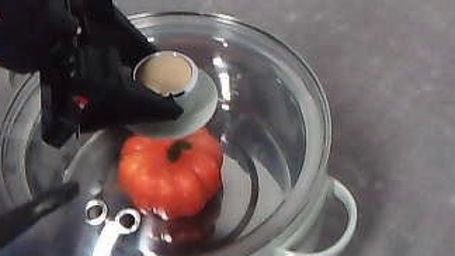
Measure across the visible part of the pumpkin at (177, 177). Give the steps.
True span ~ 7.6 cm
Edges: (120, 183), (220, 173)
Span in the image = sqrt((220 - 120)**2 + (183 - 173)**2) = 100 px
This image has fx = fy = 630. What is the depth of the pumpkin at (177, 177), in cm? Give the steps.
Distance from the camera = focal length * true span / span in the image = 630 * 7.6 / 100 = 47.9 cm
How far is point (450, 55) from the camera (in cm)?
72.1
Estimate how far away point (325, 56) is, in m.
0.708
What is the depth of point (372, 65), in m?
0.703
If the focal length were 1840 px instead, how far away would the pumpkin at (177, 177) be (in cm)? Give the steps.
Distance from the camera = focal length * true span / span in the image = 1840 * 7.6 / 100 = 139.8 cm
